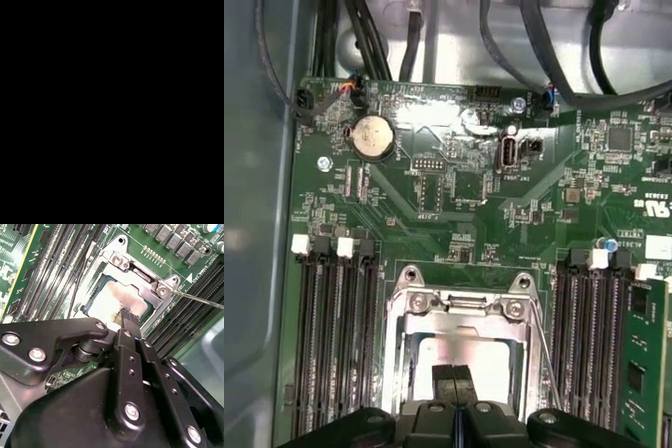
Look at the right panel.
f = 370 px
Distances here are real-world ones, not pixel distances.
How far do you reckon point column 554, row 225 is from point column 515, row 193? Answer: 2.5 centimetres
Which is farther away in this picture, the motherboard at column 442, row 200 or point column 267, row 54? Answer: The motherboard at column 442, row 200
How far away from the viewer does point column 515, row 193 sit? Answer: 18.6 centimetres
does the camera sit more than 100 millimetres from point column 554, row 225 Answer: Yep
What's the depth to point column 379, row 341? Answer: 17.9 centimetres
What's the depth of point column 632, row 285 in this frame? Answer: 17.6 centimetres
